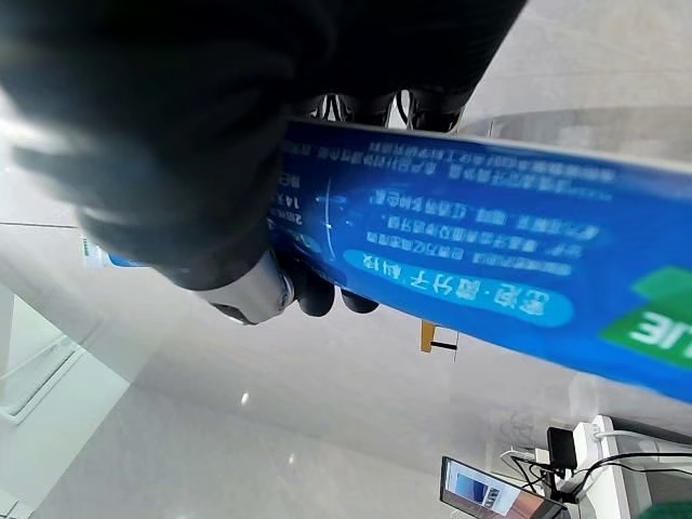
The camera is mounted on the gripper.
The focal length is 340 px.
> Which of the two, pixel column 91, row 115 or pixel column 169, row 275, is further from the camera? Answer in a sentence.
My answer is pixel column 169, row 275.
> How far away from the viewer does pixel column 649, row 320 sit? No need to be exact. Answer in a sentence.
That's 6 centimetres.
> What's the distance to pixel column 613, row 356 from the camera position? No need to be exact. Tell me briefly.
Close to 7 centimetres.
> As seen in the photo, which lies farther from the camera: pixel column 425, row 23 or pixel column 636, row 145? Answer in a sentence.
Pixel column 636, row 145 is further.
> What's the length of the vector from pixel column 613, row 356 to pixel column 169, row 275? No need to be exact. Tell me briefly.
Roughly 10 centimetres in a straight line.
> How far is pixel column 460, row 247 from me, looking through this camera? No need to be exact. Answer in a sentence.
The camera is 8 centimetres from pixel column 460, row 247.
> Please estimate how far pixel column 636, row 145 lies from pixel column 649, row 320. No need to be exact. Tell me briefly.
Around 39 centimetres.
